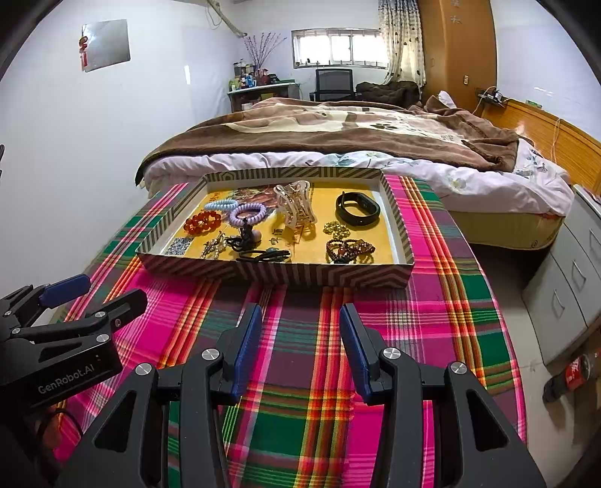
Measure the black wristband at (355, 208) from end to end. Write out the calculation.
True span ~ 6.2 cm
Edges: (335, 208), (380, 209)
Apparent span = sqrt((380 - 335)**2 + (209 - 208)**2) = 45 px
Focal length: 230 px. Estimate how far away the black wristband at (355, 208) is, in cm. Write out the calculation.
Distance from the camera = focal length * true span / apparent span = 230 * 6.2 / 45 = 31.7 cm
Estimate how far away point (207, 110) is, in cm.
187.1
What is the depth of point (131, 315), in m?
0.12
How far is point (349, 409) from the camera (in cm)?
14.0
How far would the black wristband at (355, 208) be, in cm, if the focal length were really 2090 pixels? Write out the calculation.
Distance from the camera = focal length * true span / apparent span = 2090 * 6.2 / 45 = 288.0 cm
